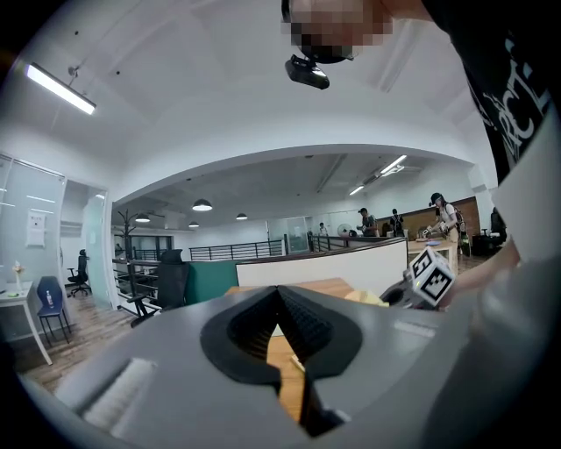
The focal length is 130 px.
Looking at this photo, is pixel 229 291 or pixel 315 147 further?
pixel 315 147

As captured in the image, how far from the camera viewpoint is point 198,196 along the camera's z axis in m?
4.174

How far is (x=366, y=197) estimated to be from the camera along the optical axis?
14.480 feet

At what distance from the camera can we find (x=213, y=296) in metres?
1.212

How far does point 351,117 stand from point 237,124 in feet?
4.662

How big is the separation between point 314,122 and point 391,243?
5.266ft

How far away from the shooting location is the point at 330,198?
447.8 centimetres

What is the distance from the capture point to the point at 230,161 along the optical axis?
55.47 inches

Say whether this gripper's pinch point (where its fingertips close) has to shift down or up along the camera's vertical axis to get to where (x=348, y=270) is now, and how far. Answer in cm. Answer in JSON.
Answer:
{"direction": "down", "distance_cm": 38.7}

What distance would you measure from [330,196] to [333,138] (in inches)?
133.17

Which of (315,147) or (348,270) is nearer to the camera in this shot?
(348,270)

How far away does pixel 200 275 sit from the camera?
1.261 meters

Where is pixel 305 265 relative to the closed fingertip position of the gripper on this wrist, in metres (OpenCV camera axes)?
(0.218, 0.320, 1.050)

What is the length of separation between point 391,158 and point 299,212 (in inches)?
135.65

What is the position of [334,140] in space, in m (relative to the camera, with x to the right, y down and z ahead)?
(0.611, -0.951, 1.296)

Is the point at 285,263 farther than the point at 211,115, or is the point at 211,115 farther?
the point at 211,115

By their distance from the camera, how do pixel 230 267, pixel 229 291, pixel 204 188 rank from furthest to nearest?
pixel 204 188
pixel 230 267
pixel 229 291

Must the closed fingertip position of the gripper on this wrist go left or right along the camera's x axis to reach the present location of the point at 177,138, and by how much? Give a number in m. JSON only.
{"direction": "left", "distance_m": 1.474}

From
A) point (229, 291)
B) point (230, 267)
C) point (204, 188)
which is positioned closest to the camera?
point (229, 291)

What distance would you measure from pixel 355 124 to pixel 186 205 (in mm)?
5491

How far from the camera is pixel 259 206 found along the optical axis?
14.969 ft

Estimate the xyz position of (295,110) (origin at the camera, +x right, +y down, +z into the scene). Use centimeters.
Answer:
(18.6, -138.6, 131.7)

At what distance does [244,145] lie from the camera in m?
1.344

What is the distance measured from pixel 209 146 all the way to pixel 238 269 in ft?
4.846

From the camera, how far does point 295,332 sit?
8.0 centimetres

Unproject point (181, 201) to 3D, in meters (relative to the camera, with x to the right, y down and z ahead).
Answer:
(-3.763, -0.880, 4.325)

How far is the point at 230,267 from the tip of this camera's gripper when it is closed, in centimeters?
127.6
